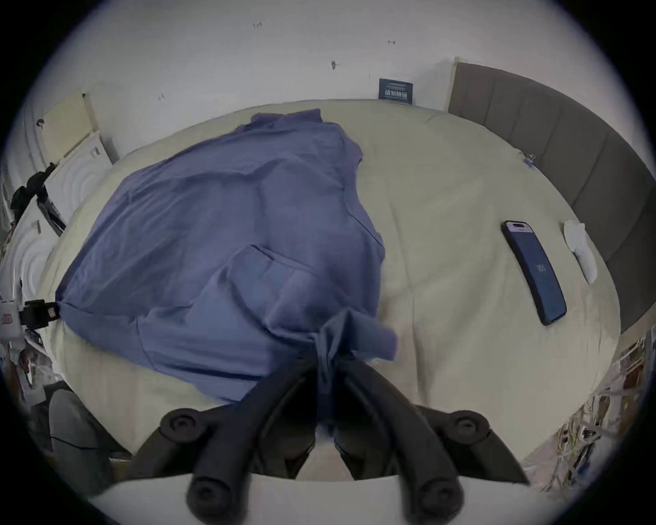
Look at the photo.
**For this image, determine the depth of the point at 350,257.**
It's about 16.1 centimeters away.

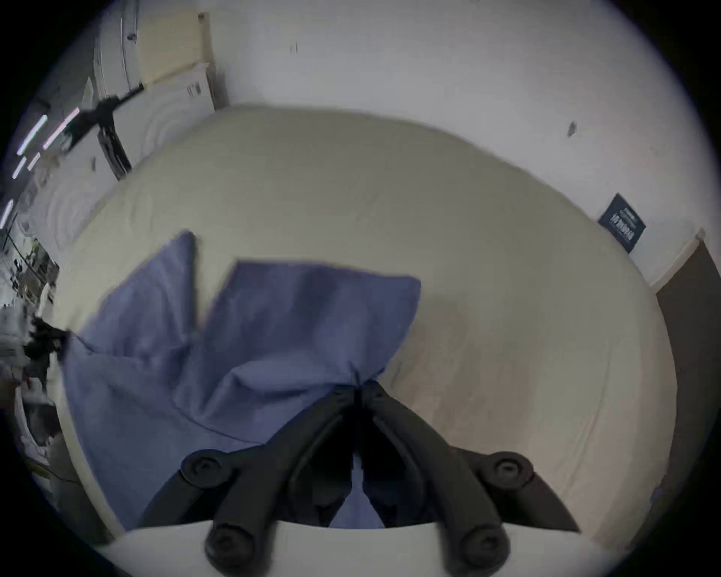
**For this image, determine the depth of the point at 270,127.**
It's about 43.1 centimeters away.

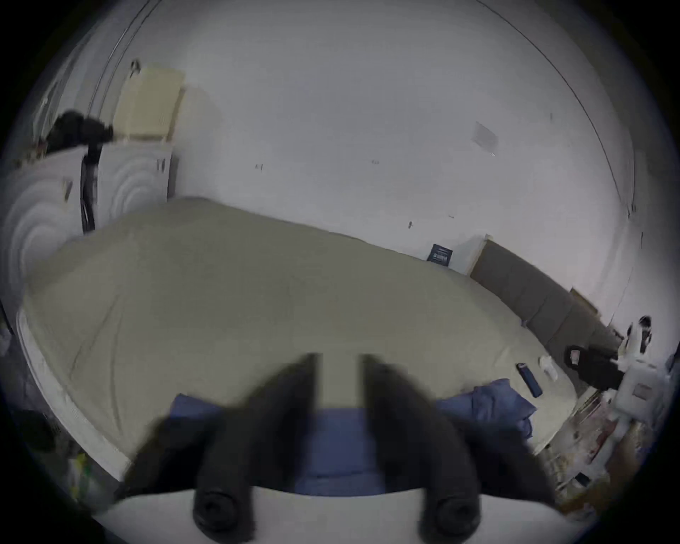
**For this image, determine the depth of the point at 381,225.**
It's about 120.5 centimeters away.

